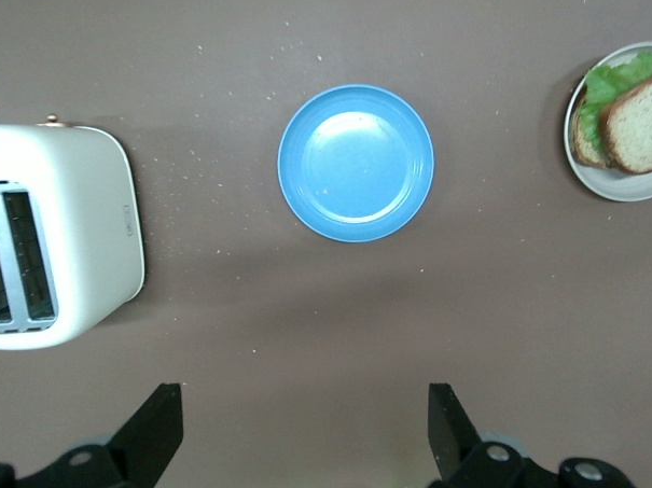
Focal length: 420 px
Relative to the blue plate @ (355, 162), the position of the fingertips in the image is lower.
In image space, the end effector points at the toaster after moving up.
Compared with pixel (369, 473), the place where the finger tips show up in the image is higher.
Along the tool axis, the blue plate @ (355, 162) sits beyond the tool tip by 394 millimetres.
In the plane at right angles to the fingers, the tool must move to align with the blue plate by 38 millimetres right and 122 millimetres up.
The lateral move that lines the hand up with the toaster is 249 millimetres left.
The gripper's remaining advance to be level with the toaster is 237 millimetres.
